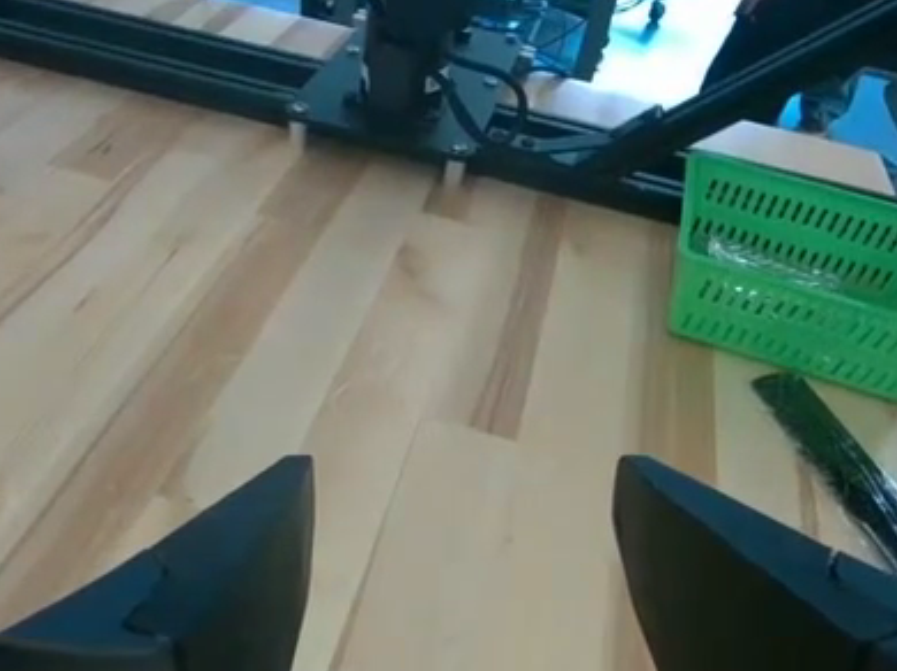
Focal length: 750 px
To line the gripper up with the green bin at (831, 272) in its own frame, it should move 9 inches right and 2 inches down.
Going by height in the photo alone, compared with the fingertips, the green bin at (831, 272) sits higher.
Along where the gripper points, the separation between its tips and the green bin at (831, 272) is 13 inches.
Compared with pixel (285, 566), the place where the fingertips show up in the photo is higher.
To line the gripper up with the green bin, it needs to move 9 inches right.
